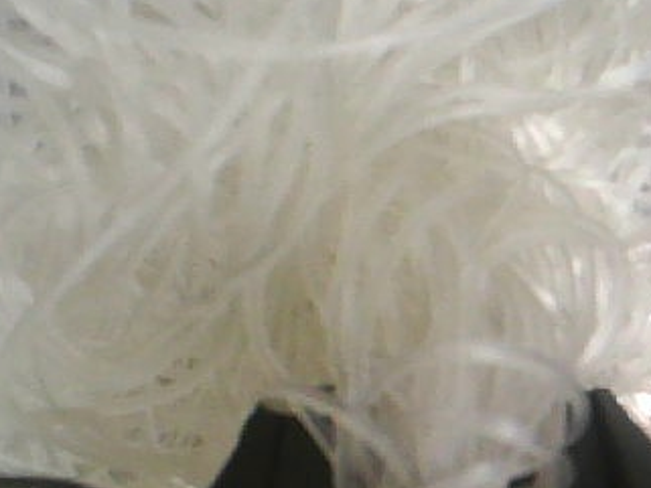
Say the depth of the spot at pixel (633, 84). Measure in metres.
0.150

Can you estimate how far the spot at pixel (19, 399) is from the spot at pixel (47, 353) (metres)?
0.011

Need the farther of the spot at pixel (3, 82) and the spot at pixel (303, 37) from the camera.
spot at pixel (3, 82)

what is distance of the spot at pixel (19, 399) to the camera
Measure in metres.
0.154

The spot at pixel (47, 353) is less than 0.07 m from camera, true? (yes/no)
No

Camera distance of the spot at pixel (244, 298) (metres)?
0.130

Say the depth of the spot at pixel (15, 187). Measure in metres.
0.155

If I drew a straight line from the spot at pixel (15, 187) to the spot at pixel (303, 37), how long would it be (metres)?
0.051

